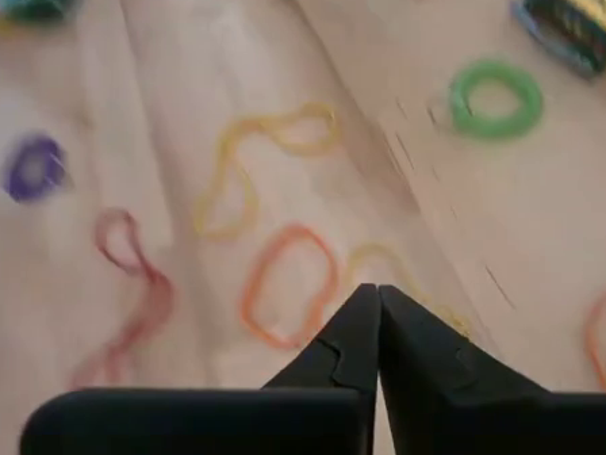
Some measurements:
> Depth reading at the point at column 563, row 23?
roughly 23cm
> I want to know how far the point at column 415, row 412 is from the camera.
roughly 7cm
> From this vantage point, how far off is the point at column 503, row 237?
roughly 21cm
